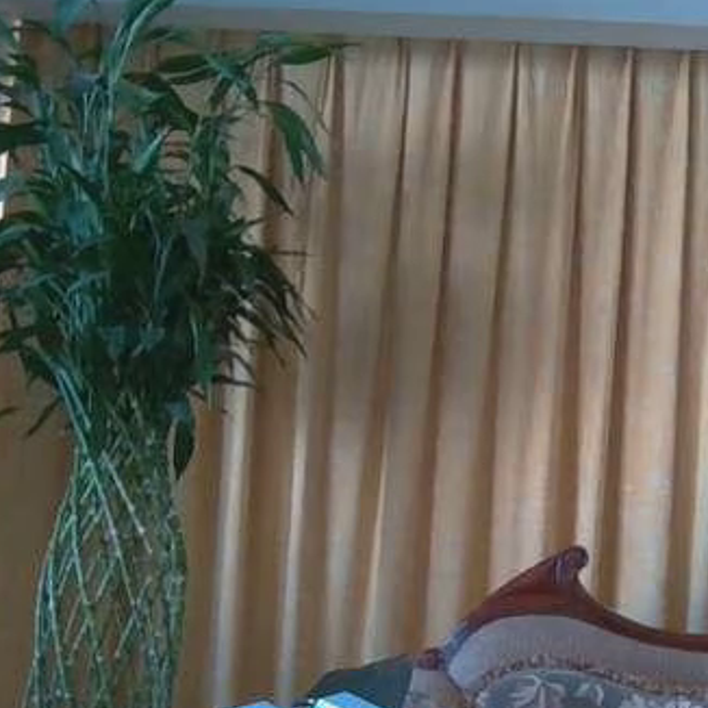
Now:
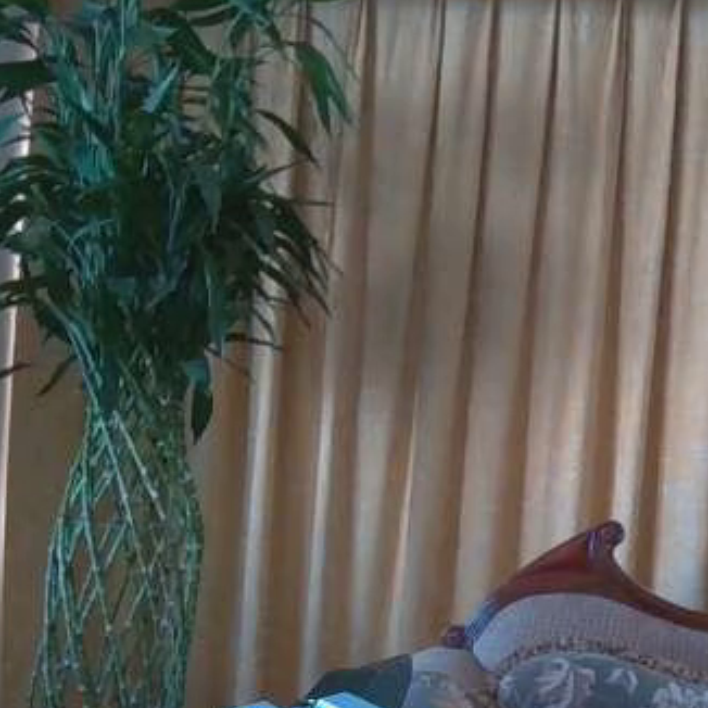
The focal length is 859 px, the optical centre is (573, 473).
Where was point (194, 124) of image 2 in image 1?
[173, 177]
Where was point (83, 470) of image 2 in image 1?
[72, 508]
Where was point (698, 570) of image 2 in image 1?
[657, 590]
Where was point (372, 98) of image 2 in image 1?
[341, 152]
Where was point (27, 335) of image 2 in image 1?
[14, 380]
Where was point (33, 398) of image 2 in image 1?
[19, 440]
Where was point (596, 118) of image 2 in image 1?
[553, 168]
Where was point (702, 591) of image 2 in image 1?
[662, 610]
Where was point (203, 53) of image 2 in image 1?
[184, 112]
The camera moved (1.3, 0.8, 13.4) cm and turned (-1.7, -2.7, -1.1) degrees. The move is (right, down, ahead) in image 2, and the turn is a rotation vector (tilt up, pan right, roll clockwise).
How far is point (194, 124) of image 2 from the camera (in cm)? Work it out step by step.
Same point in image 1: (173, 177)
Lens distortion: small
Corrected for the turn = (173, 177) rotated by (1.7, 2.7, 1.1) degrees = (223, 147)
Disparity in x = 223 - 194 = 29 px
Pixels from centre = 223 - 573 = -350 px
Depth = (focal length * move right - pixels from centre * move ahead) / disparity = (859 * 1.3 - (-350) * 13.4) / 29 = (1116.7 - (-4690)) / 29 = 5806.7 / 29 = 200.2 cm
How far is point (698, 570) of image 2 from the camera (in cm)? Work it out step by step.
Same point in image 1: (657, 590)
Lens distortion: small
Corrected for the turn = (657, 590) rotated by (1.7, 2.7, 1.1) degrees = (696, 567)
Disparity in y = 567 - 570 = -3 px, too small to triangulate
Depth by eye ~ 238.2 cm
